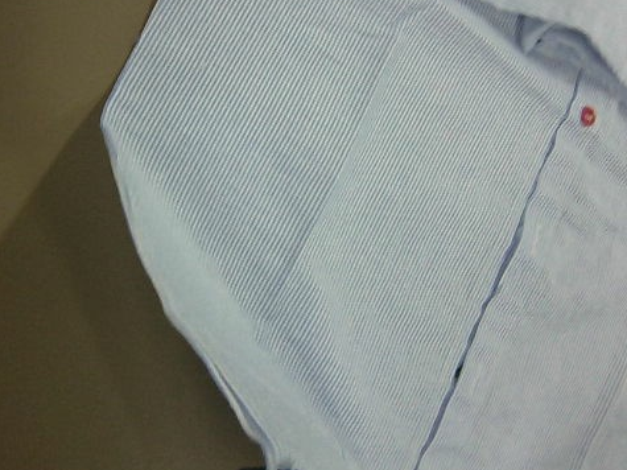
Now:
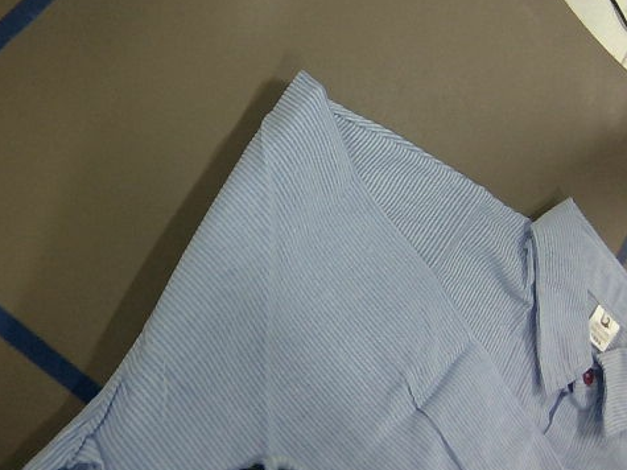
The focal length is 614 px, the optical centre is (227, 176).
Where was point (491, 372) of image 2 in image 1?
out of view
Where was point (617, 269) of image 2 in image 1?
out of view
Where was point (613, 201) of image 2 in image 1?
out of view
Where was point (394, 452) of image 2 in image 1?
out of view
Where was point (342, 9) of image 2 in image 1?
out of view
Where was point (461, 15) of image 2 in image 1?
out of view
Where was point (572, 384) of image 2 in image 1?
out of view
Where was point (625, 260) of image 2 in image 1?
out of view
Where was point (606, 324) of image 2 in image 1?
out of view
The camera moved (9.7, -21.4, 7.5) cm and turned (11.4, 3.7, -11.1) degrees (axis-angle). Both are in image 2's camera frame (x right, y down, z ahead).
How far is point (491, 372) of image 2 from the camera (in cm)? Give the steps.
Same point in image 1: out of view, so can't triangulate
Depth by eye ≈ 38.8 cm
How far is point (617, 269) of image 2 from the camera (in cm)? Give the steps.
Same point in image 1: out of view, so can't triangulate
Depth by eye ≈ 44.1 cm
